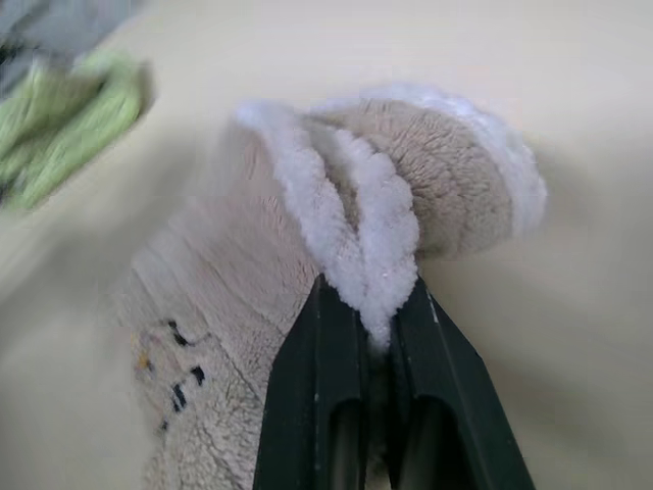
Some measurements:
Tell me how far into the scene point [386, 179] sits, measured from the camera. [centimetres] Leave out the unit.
8.4
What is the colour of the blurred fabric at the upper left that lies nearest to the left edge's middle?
The fabric is light green.
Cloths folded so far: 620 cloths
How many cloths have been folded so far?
620 cloths
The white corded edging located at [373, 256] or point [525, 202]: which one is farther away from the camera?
point [525, 202]
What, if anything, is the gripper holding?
A fluffy cloth, by its edge
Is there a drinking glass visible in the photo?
No, there is no drinking glass visible in the photo.
